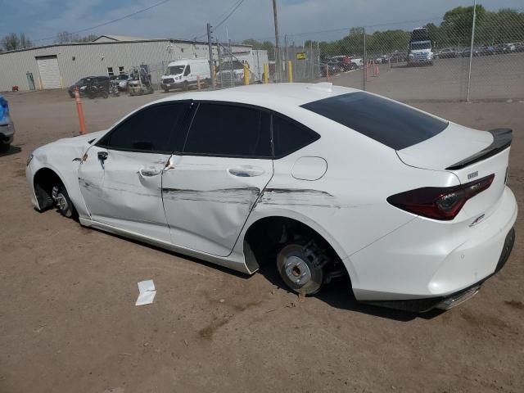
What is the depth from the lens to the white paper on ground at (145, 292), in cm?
370.4
